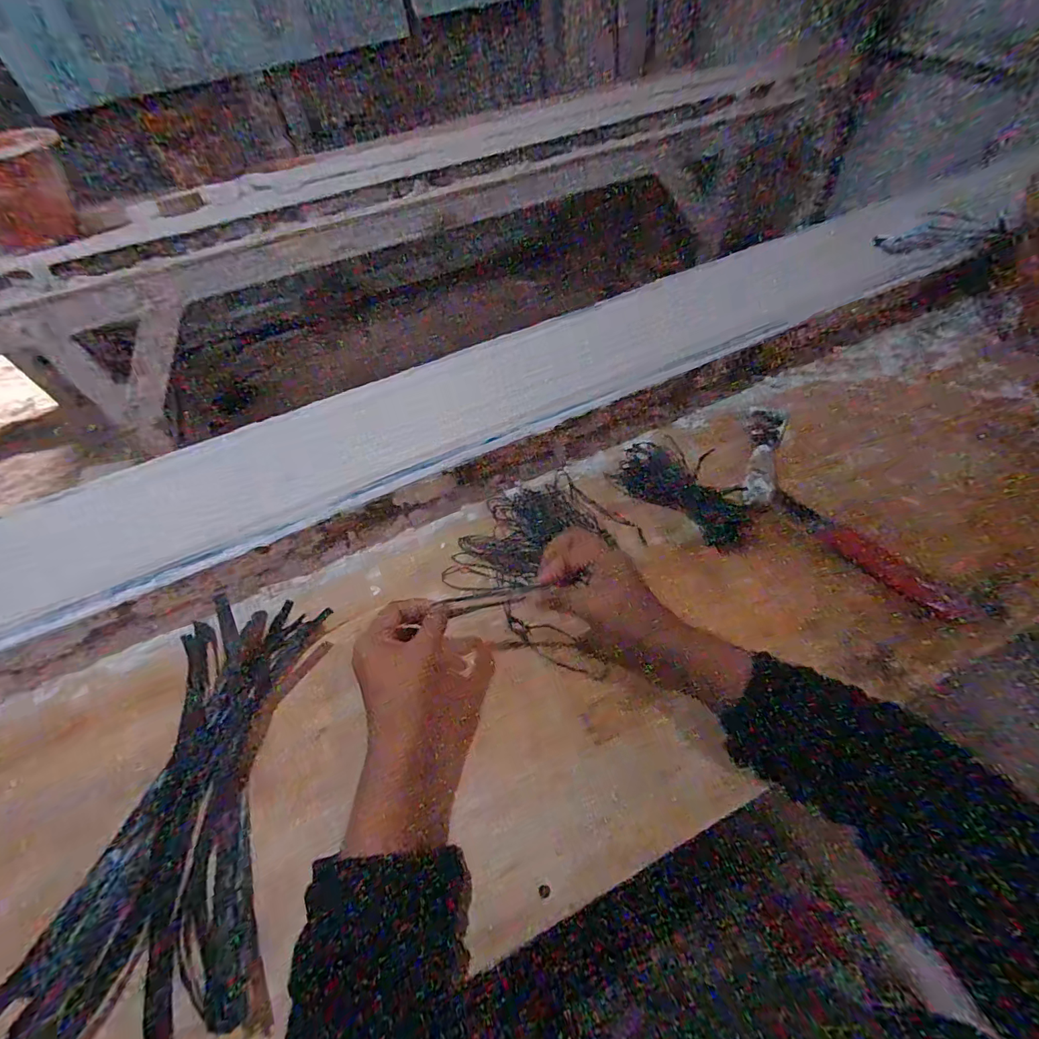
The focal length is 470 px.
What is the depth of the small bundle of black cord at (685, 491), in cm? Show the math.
Edge pixels: (624, 450), (748, 527)
Physical span: about 16.2 cm
Apparent span = sqrt((748 - 624)^2 + (527 - 450)^2) = 146 px
Depth = focal length * physical span / apparent span = 470 * 16.2 / 146 = 52.2 cm
